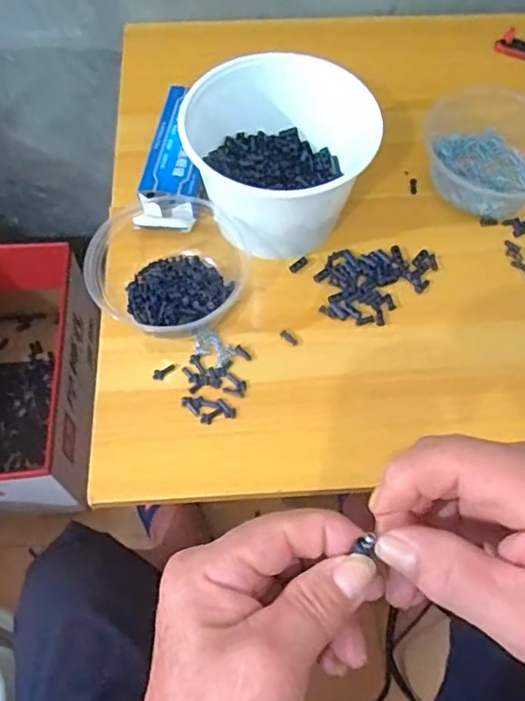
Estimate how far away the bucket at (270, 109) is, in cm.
54.2
